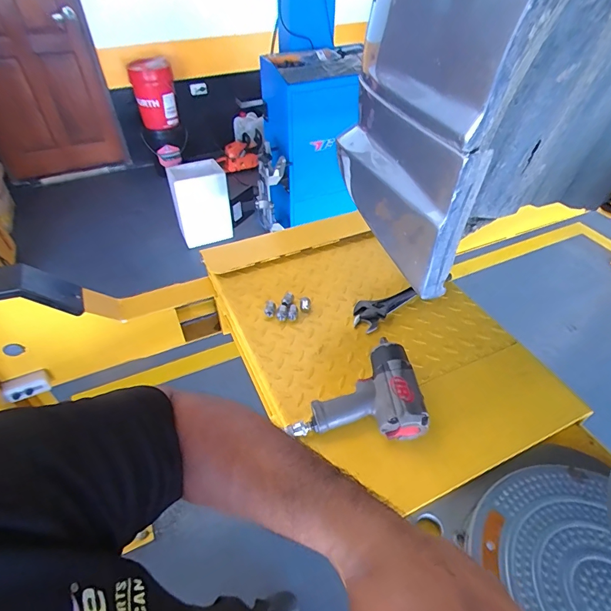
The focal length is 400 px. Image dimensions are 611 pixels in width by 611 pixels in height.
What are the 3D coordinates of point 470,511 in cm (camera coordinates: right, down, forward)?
(24.1, 30.1, 58.4)

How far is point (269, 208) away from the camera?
2334 millimetres

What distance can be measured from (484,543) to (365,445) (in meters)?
0.20

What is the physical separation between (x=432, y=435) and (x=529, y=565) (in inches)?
7.85

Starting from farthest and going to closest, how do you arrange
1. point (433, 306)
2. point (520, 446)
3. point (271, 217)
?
point (271, 217)
point (433, 306)
point (520, 446)

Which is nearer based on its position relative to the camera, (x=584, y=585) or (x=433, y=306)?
(x=584, y=585)

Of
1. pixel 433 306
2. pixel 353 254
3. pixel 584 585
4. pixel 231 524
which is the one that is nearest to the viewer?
pixel 584 585

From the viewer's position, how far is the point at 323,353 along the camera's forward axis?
30.11 inches

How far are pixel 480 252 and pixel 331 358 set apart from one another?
214.5cm

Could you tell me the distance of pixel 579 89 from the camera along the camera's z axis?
409 mm

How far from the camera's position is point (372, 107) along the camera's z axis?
1.985 ft

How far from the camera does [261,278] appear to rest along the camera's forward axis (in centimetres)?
90.9

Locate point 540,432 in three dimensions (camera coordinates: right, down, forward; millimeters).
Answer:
(388, 209, 660)

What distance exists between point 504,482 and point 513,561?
10.7 cm

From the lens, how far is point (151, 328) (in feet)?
3.13

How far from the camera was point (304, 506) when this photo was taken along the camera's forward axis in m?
0.26

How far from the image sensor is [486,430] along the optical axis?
0.66m

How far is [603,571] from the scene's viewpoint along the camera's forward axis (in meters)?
0.52

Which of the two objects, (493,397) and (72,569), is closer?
(72,569)

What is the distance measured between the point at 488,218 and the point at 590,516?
0.44 metres

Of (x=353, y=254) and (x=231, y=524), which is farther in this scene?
(x=231, y=524)

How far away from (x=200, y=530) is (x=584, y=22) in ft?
5.16

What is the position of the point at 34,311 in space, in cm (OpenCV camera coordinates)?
(-53.7, 1.2, 79.3)
